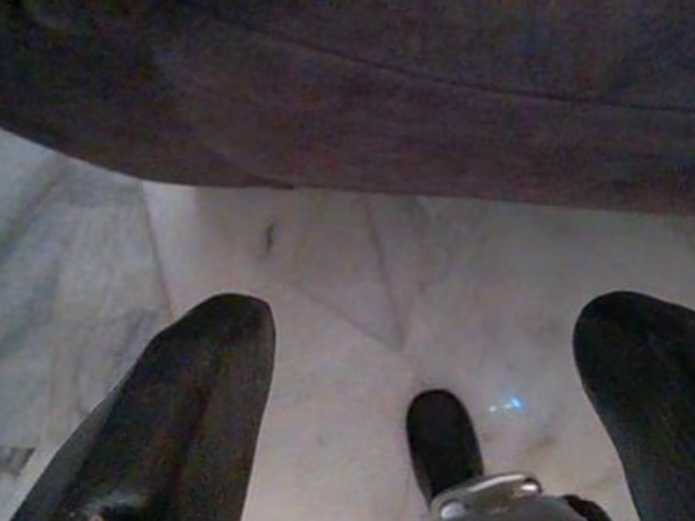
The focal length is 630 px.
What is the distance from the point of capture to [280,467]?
0.657 m

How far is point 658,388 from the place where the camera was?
7.4 centimetres

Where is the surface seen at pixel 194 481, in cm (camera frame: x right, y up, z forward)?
(-1.6, -2.3, 6.5)

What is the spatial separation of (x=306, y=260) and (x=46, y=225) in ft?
1.017

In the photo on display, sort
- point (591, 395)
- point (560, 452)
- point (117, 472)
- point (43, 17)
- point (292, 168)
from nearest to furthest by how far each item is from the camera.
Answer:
point (117, 472) < point (591, 395) < point (43, 17) < point (292, 168) < point (560, 452)

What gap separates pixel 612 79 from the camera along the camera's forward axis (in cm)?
26.3

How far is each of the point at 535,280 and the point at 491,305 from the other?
0.054 meters

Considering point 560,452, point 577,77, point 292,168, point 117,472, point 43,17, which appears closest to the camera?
point 117,472

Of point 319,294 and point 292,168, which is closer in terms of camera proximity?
point 292,168

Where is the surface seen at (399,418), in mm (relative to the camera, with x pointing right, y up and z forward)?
(54, -167, 645)

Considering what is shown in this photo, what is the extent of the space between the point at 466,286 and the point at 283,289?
0.653ft

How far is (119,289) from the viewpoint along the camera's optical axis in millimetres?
713

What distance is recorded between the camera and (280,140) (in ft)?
1.103

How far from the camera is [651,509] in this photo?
0.077 meters

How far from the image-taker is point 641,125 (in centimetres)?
28.3

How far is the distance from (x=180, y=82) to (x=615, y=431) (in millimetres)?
266

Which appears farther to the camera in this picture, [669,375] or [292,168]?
[292,168]

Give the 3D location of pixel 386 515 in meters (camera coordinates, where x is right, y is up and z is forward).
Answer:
(0.041, -0.266, 0.635)

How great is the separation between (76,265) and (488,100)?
23.01 inches

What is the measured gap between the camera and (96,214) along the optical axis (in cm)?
73.0

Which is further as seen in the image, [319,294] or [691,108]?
[319,294]

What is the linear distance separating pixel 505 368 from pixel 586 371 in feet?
1.838

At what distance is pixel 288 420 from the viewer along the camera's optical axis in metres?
0.662
